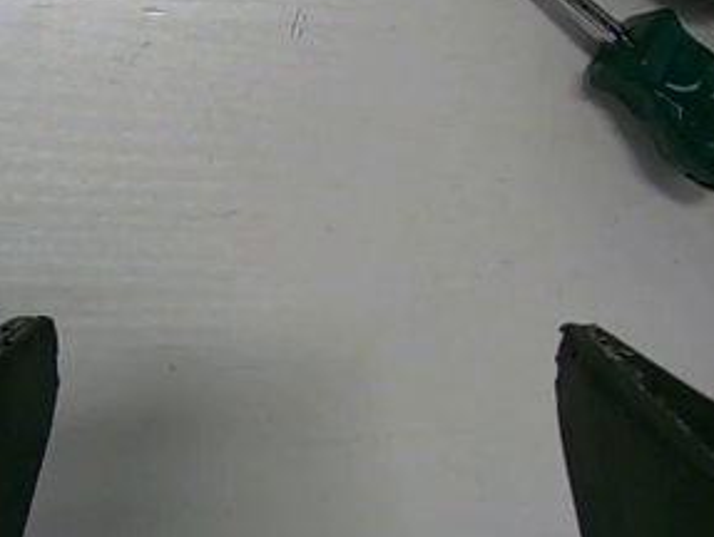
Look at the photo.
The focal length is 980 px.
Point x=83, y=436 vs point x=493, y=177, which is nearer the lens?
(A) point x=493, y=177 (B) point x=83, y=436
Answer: (B) point x=83, y=436
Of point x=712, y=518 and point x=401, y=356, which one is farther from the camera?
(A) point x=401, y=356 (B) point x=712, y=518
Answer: (A) point x=401, y=356
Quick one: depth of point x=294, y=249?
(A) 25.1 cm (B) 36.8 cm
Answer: (A) 25.1 cm
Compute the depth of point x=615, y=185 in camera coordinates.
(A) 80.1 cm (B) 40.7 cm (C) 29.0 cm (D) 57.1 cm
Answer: (C) 29.0 cm
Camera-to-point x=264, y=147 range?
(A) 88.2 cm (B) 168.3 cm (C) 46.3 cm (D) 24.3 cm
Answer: (D) 24.3 cm
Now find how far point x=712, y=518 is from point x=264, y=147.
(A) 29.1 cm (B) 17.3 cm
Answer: (B) 17.3 cm
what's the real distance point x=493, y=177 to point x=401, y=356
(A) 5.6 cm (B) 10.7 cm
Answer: (A) 5.6 cm
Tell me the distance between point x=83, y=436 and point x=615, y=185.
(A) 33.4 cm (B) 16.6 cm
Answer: (B) 16.6 cm
